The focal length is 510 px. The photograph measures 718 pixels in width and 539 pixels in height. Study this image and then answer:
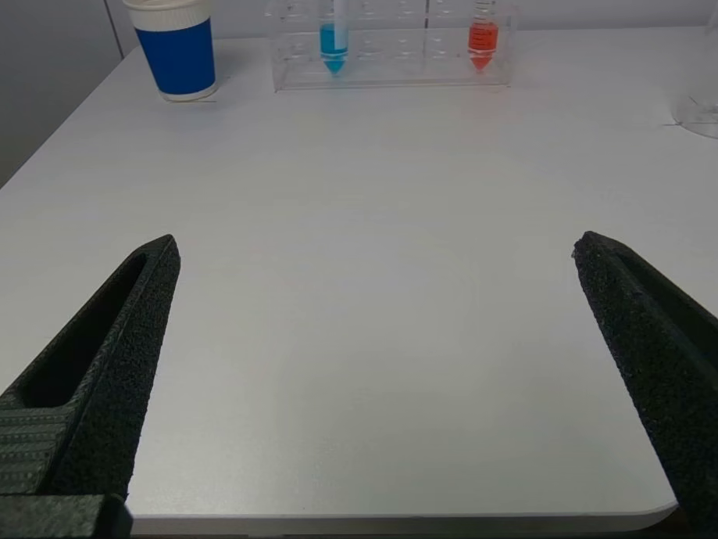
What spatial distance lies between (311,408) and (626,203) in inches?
10.56

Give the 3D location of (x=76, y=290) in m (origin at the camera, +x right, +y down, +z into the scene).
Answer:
(-0.173, 0.013, 0.301)

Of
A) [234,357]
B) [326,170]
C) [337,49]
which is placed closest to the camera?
[234,357]

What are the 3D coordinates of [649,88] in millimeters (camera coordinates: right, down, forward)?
(290, -181, 506)

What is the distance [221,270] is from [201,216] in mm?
63

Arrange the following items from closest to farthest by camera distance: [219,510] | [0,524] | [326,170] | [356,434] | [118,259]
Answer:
1. [0,524]
2. [219,510]
3. [356,434]
4. [118,259]
5. [326,170]

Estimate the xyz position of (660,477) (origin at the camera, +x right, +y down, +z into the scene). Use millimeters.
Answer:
(126, 87, 214)

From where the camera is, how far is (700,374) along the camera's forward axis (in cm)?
7.8

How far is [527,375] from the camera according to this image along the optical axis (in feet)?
0.830

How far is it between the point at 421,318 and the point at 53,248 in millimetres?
249

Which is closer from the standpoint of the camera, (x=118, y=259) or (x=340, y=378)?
(x=340, y=378)

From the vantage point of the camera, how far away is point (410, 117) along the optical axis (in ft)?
1.527

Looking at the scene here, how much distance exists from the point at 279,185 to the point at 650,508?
0.299 m

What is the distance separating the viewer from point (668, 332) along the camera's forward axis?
86mm

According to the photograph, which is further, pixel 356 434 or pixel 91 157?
pixel 91 157

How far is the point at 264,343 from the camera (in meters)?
0.270

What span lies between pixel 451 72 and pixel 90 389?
1.694 ft

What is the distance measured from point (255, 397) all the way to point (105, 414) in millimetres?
172

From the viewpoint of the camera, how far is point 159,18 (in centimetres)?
43.4

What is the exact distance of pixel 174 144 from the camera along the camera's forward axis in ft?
1.423

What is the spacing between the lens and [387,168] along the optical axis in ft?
1.311

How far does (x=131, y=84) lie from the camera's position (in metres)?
0.537

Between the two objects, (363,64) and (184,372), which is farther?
(363,64)
